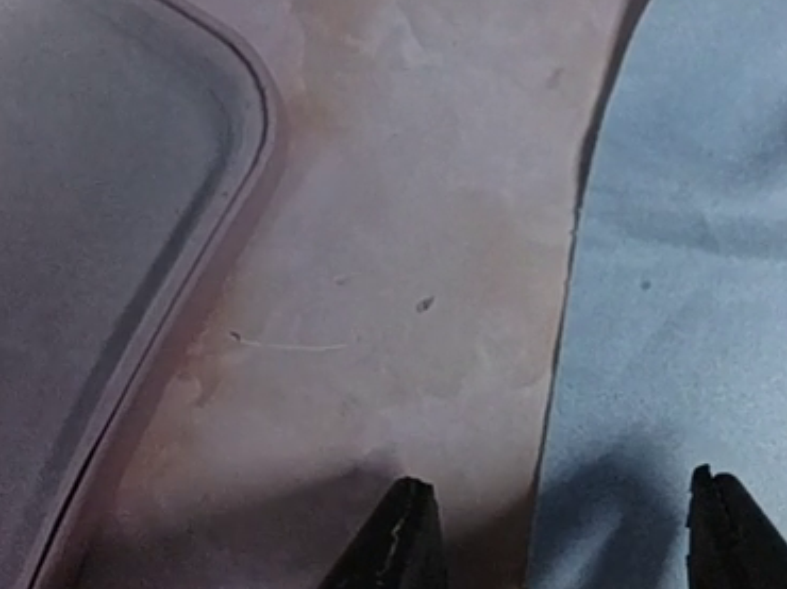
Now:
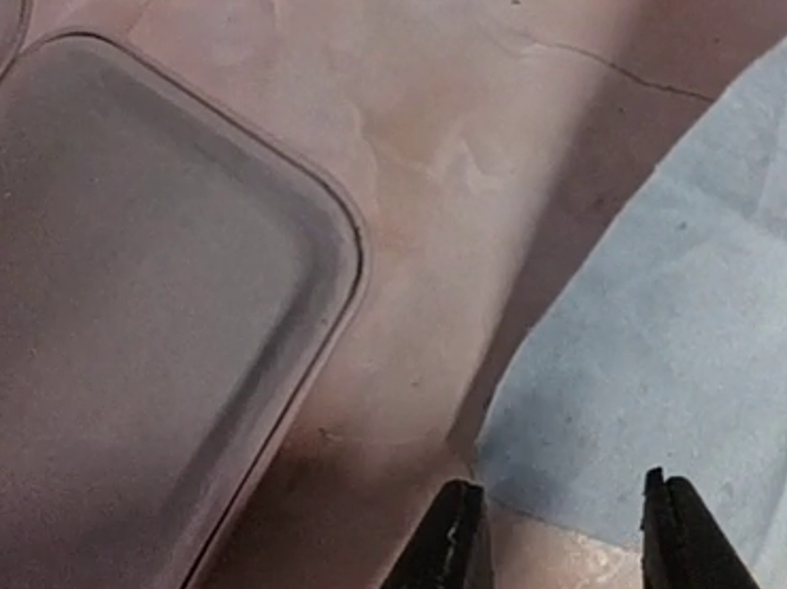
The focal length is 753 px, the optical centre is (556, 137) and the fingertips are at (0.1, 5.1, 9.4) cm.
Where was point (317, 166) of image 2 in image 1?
[234, 35]
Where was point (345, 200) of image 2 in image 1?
[255, 65]
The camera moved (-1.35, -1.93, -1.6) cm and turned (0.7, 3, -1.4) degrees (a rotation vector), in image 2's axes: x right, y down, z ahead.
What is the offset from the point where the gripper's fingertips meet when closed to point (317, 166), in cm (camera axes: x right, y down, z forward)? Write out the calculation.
In image 1: (234, 35)
Lens distortion: large, but it mostly cancels out here
Without the rotation = (234, 35) rotated by (-0.7, -3, 1.4) degrees = (189, 34)
Disparity in y = 34 − 166 = -132 px
Pixels from centre = 34 − 137 = -103 px
Depth = (focal length × move down − pixels from centre × move ahead) ÷ disparity = (753 × (-1.93) − (-103) × (-1.6)) ÷ (-132) = (-1453.29 − 164.8) ÷ (-132) = -1618.09 ÷ (-132) = 12.3 cm
Right of the camera = (x − centre x) × depth ÷ focal length = (317 − 556) × 12.3 ÷ 753 = -3.9 cm
Down from the camera = (y − centre y) × depth ÷ focal length = (166 − 137) × 12.3 ÷ 753 = 0.5 cm
From the fingertips = (right, down, depth) − fingertips = (-3.9, 0.5, 12.3) − (0.1, 5.1, 9.4) = (-4.0, -4.6, 2.9) cm
Between the fingers? no
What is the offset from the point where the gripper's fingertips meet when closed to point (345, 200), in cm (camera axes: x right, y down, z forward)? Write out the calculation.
In image 1: (255, 65)
Lens distortion: large, but it mostly cancels out here
Without the rotation = (255, 65) rotated by (-0.7, -3, 1.4) degrees = (210, 65)
Disparity in x = 210 − 345 = -135 px
Pixels from centre = 210 − 556 = -346 px
Depth = (focal length × move right − pixels from centre × move ahead) ÷ disparity = (753 × (-1.35) − (-346) × (-1.6)) ÷ (-135) = (-1016.55 − 553.6) ÷ (-135) = -1570.15 ÷ (-135) = 11.6 cm
Right of the camera = (x − centre x) × depth ÷ focal length = (345 − 556) × 11.6 ÷ 753 = -3.3 cm
Down from the camera = (y − centre y) × depth ÷ focal length = (200 − 137) × 11.6 ÷ 753 = 1.0 cm
From the fingertips = (right, down, depth) − fingertips = (-3.3, 1.0, 11.6) − (0.1, 5.1, 9.4) = (-3.4, -4.1, 2.2) cm
Between the fingers? no
